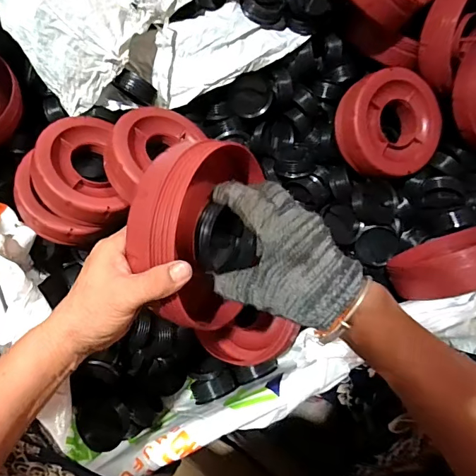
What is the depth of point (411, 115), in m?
0.604
